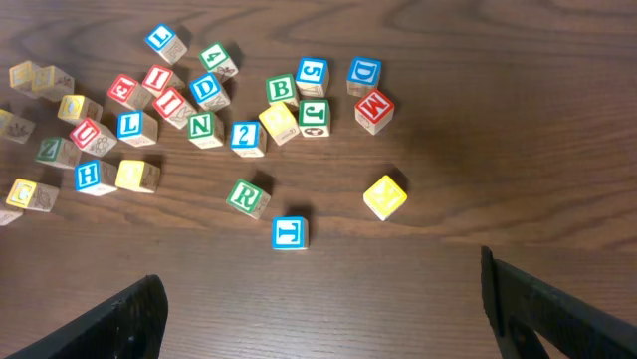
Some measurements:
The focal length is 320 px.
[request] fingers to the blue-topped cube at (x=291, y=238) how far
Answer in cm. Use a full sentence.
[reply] From the fingertips, the distance to the blue-topped cube at (x=291, y=238) comes to 21.6 cm.
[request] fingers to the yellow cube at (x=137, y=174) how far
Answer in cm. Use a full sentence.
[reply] From the fingertips, the distance to the yellow cube at (x=137, y=174) comes to 32.2 cm.
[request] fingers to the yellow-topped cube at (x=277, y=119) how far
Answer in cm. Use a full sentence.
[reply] From the fingertips, the distance to the yellow-topped cube at (x=277, y=119) comes to 26.8 cm.
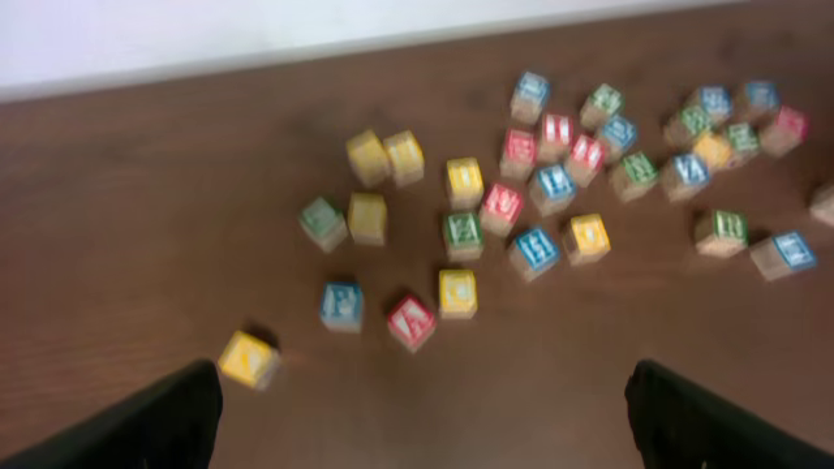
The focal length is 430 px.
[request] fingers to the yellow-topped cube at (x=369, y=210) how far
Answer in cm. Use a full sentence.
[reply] From the fingertips, the distance to the yellow-topped cube at (x=369, y=210) comes to 30.4 cm.
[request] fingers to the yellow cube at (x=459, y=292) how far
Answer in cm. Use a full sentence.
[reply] From the fingertips, the distance to the yellow cube at (x=459, y=292) comes to 27.0 cm.
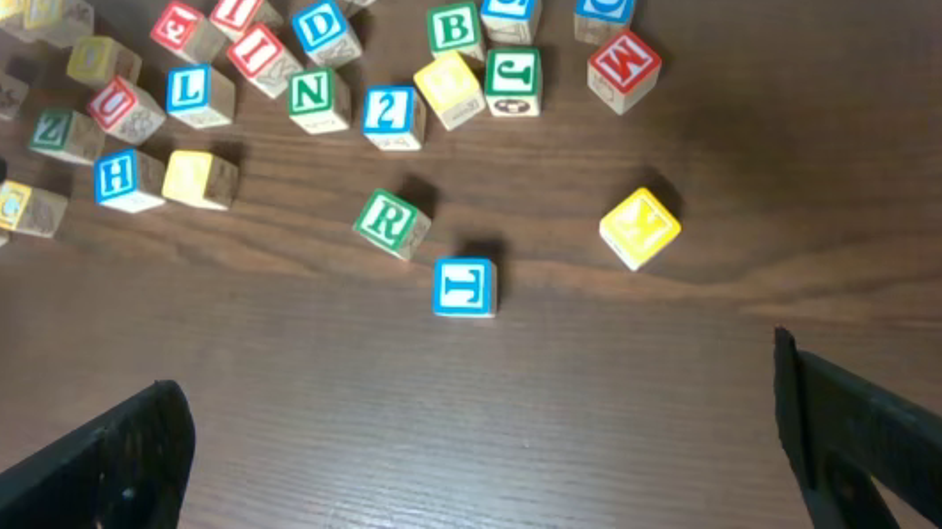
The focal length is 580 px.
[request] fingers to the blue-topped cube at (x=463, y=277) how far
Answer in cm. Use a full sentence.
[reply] From the fingertips, the distance to the blue-topped cube at (x=463, y=277) comes to 21.6 cm.
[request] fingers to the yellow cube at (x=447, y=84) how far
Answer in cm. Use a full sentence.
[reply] From the fingertips, the distance to the yellow cube at (x=447, y=84) comes to 26.7 cm.
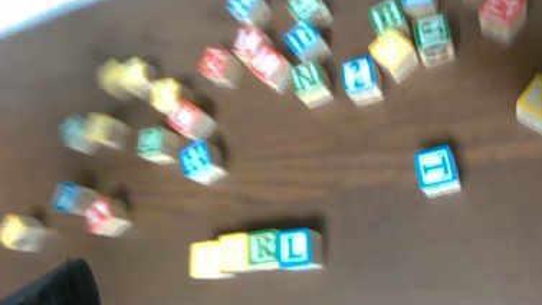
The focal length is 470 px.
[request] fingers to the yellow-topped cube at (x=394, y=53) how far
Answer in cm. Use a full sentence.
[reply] From the fingertips, the distance to the yellow-topped cube at (x=394, y=53) comes to 35.0 cm.
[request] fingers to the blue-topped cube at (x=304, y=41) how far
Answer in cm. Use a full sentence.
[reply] From the fingertips, the distance to the blue-topped cube at (x=304, y=41) comes to 39.3 cm.
